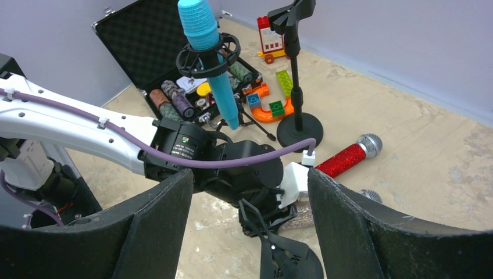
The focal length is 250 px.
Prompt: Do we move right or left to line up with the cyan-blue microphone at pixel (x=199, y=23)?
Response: left

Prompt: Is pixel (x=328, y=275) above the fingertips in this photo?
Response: no

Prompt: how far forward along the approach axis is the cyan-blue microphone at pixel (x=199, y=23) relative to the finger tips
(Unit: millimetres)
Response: ~241 millimetres

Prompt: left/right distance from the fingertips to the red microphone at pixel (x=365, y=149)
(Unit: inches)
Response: 9.2 inches right

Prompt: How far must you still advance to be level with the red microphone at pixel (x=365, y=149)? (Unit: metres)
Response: ~0.259 metres

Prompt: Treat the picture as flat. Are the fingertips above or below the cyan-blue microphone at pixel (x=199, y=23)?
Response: below

